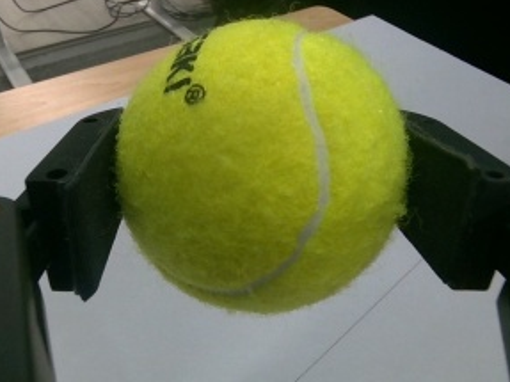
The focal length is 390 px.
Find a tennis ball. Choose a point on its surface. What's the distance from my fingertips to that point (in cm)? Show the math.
Where the fingertips would meet: at (245, 152), depth ≈ 10.8 cm
Tennis ball: at (262, 143), depth ≈ 7.4 cm
Ahead = object depth − fingertip depth = 7.4 − 10.8 = -3.4 cm
Right of the fingertips ≈ 0.2 cm
Down from the fingertips ≈ 0.0 cm
Total distance = √(ahead² + right² + down²) = √((-3.4)² + 0.2² + 0.0²) = 3.4 cm
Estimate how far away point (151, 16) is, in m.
2.01
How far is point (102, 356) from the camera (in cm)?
22.3
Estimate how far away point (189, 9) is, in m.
2.11
